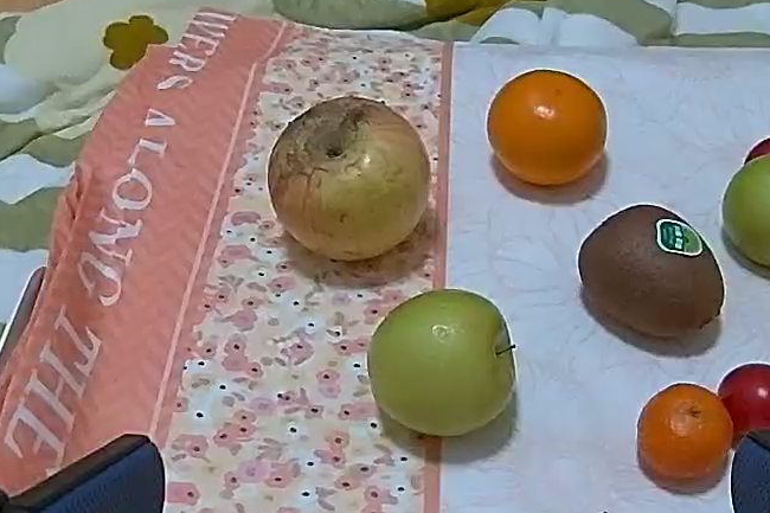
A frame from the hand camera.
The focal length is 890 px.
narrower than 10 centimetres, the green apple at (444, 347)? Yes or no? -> yes
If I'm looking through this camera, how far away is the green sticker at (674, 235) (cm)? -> 35.8
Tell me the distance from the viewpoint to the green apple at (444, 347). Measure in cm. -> 31.4
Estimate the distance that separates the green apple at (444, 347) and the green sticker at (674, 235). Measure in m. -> 0.111
